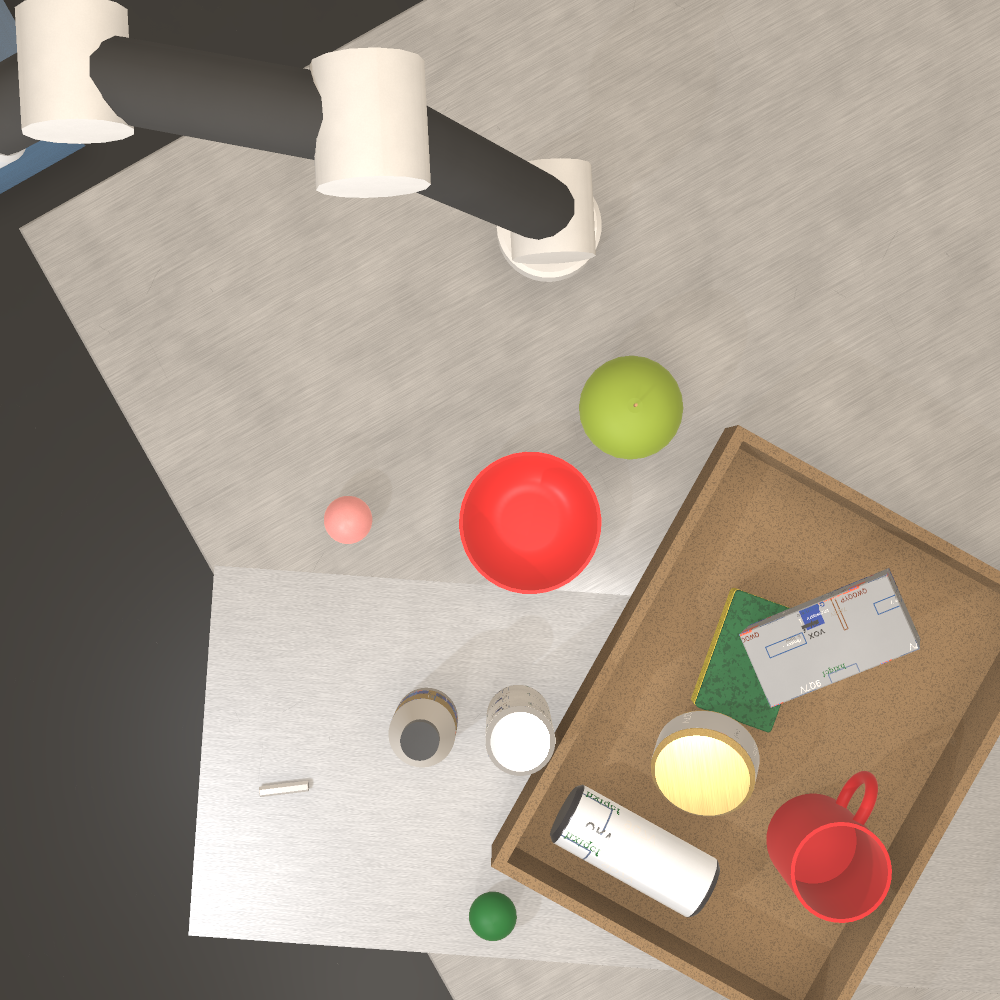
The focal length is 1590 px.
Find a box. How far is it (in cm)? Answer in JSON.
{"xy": [830, 638], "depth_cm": 120.5}
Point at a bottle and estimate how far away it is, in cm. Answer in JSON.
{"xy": [423, 727], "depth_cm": 121.8}
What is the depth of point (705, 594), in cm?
132.8
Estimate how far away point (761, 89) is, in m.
1.327
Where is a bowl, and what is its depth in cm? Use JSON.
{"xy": [530, 522], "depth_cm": 132.7}
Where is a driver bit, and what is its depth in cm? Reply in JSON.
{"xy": [284, 788], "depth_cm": 132.5}
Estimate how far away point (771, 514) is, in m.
1.327
